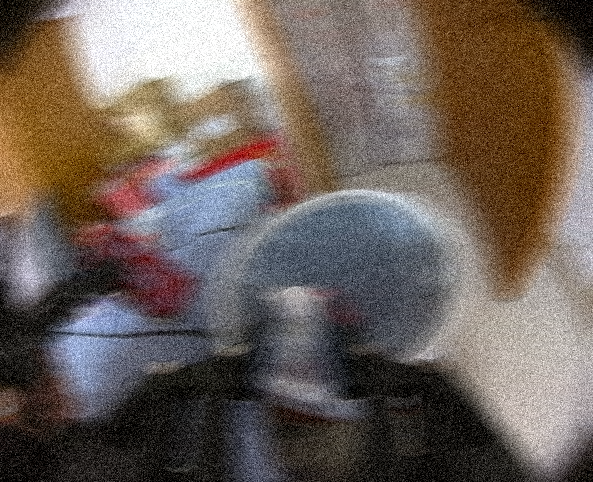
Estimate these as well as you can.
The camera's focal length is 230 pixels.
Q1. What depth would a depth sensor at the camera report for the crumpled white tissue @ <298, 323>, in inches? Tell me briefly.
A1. The camera is 4.8 inches from the crumpled white tissue @ <298, 323>.

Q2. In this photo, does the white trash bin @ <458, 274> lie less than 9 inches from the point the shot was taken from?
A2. Yes

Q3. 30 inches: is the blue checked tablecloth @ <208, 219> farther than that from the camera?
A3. No

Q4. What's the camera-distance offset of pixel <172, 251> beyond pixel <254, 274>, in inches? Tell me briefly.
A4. by 2.1 inches

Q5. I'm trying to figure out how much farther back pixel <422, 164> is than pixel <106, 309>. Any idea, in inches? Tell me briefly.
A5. Pixel <422, 164> is farther by 35.9 inches.

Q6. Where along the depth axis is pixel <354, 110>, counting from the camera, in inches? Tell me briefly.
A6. Roughly 41.6 inches from the viewpoint.

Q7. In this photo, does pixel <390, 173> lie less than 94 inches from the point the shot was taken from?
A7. Yes

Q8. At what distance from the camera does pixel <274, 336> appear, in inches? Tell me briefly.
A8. About 4.9 inches.

